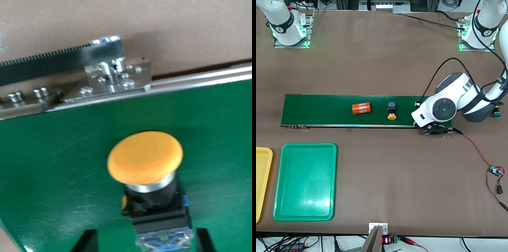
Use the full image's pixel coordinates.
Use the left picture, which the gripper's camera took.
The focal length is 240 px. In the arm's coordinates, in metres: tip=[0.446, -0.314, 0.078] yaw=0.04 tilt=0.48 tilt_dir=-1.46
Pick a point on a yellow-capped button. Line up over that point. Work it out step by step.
Yellow-capped button: pixel (146, 160)
Where the gripper would land: (147, 239)
Offset right in the image: about 0.004 m
Offset up in the image: about 0.069 m
Image right, in the arm's axes = (cos(yaw), sin(yaw)) = (cos(0.04), sin(0.04)) = (0.999, 0.040)
Image up, in the arm's axes = (-sin(yaw), cos(yaw)) = (-0.040, 0.999)
Move = offset right * image right + offset up * image up = 0.004 * (0.999, 0.040) + 0.069 * (-0.040, 0.999) = (0.001, 0.069) m
Goal = tip + move = (0.446, -0.314) + (0.001, 0.069) = (0.447, -0.245) m
Distance to move = sqrt(0.001^2 + 0.069^2) = 0.069 m
Lined up before moving (within 0.02 m)? 0.069 >= 0.02, so no
